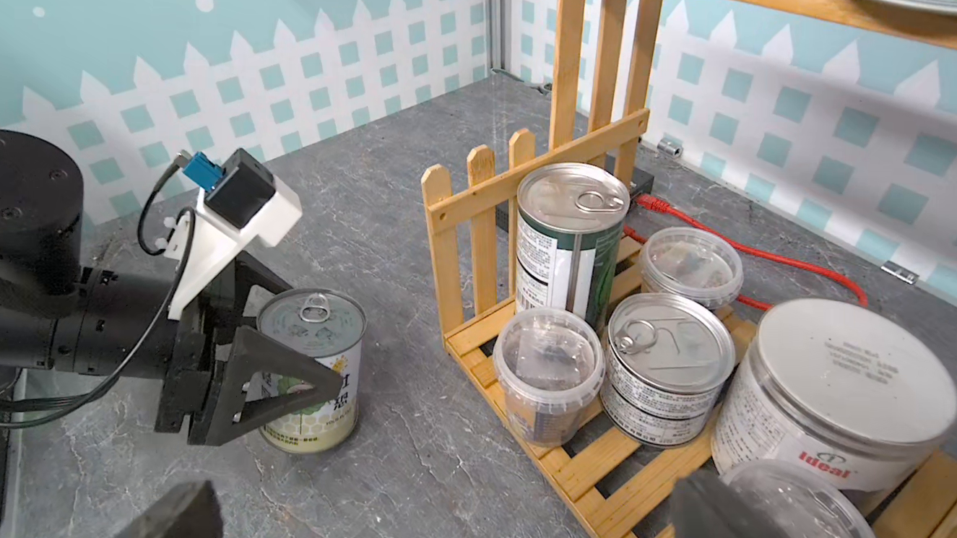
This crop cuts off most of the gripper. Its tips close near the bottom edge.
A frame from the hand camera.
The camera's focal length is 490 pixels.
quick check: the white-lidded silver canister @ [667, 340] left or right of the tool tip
right
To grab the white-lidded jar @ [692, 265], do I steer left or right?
right
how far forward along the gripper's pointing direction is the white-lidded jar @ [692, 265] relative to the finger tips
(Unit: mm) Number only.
260
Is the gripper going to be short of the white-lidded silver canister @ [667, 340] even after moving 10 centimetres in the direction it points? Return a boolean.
True
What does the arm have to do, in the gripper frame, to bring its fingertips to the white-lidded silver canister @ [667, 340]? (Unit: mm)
right by 146, down by 109 and forward by 198
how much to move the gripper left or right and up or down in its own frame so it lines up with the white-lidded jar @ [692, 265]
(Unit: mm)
right by 186 and down by 91
